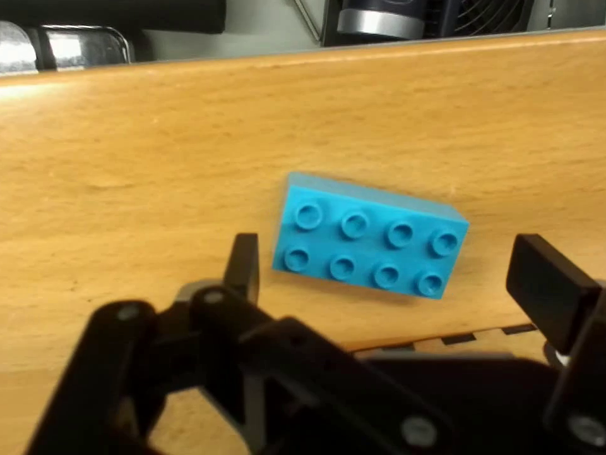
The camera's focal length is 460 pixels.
Input: Is the surface at <70, 208> less than 97 mm from the camera? (yes/no)
Output: no
Input: Is the surface at <601, 389> less than 200 mm from the camera? (yes/no)
Output: yes
Input: Is the surface at <280, 251> less than 370 mm from the camera? (yes/no)
Output: yes
Input: Is the surface at <293, 59> less than 400 mm from the camera? (yes/no)
Output: yes
